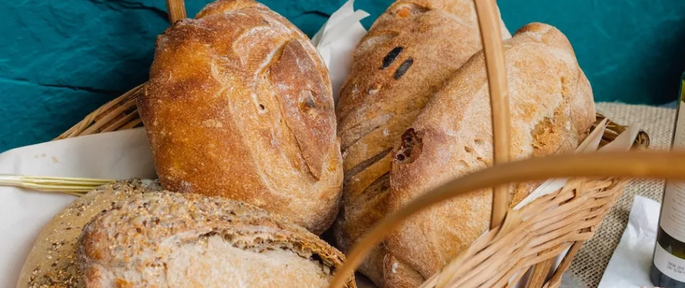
**Question:** How wide is the crusty bread loaf seen at (470, 140) where the fingers would close on it (cm)? Digits only.
**Answer:** 10.6

**Question:** How far into the scene is the crusty bread loaf seen at (470, 140), counting from the camera (cm)? Digits only.
**Answer:** 64.1

